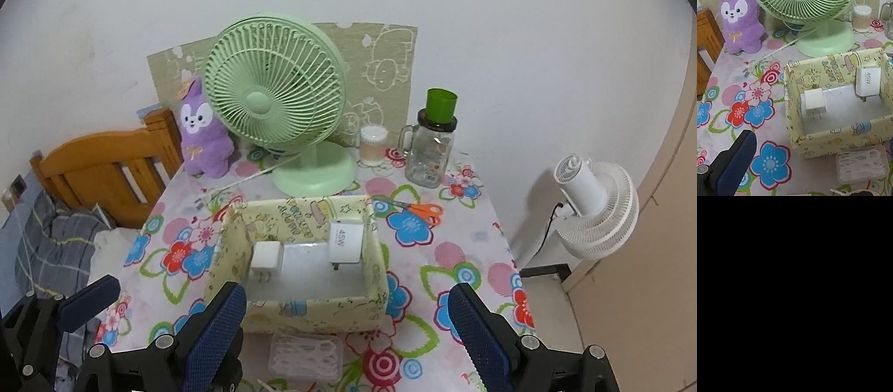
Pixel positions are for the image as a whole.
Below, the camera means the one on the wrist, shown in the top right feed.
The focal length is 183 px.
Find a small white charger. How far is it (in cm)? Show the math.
Position in the image: (815, 102)
Edge pixels: (811, 89), (816, 114)
Apparent size = √((816 - 811)² + (114 - 89)²) = 25 px
Physical size ≈ 5.1 cm
Depth = focal length × physical size / apparent size = 183 × 5.1 / 25 = 37.3 cm
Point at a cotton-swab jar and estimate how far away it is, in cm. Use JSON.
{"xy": [862, 19], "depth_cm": 50.5}
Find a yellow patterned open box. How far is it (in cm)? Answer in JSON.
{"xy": [820, 143], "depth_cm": 25.0}
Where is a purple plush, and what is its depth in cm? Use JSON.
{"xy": [738, 17], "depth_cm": 44.4}
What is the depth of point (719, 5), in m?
0.444
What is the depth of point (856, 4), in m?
0.553
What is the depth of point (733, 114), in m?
0.385
